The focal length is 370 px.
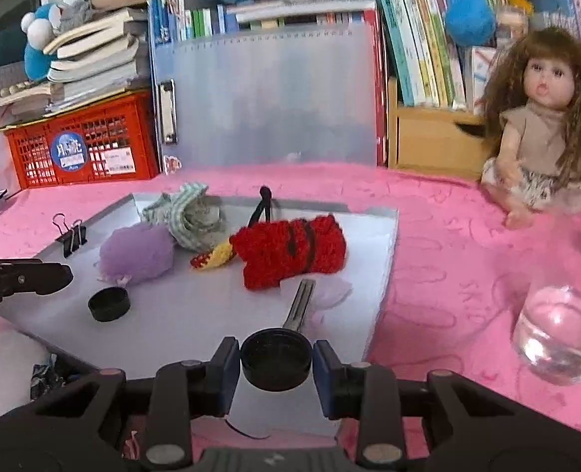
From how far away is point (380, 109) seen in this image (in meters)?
0.470

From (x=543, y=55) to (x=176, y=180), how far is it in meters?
0.536

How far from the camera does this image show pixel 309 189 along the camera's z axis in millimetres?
452

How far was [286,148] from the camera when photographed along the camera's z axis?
52.3cm

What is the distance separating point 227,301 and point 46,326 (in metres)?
0.154

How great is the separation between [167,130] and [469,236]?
17.10 inches

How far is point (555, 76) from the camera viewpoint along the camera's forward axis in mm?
317

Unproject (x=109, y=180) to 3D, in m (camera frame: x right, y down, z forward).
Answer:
(-0.317, -0.102, 0.597)

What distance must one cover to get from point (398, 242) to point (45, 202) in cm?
56.2

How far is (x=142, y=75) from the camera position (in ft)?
1.678

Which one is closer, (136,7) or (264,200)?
(264,200)

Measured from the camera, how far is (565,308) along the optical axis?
0.628 ft

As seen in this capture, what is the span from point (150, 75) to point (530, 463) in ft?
2.046

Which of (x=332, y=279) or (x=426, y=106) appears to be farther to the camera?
(x=426, y=106)

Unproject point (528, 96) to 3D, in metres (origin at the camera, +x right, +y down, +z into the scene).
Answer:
(0.287, -0.171, 0.357)

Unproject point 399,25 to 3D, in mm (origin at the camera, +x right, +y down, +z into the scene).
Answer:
(164, -314, 471)

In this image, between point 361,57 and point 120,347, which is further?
point 361,57

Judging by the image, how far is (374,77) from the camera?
0.456 meters

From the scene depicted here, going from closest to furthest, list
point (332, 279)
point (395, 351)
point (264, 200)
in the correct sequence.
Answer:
1. point (395, 351)
2. point (332, 279)
3. point (264, 200)

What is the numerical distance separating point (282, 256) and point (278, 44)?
1.168ft

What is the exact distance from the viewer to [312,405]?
0.180m

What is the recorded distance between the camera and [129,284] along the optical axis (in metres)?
0.290

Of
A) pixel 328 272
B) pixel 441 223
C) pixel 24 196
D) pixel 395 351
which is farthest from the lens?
pixel 24 196
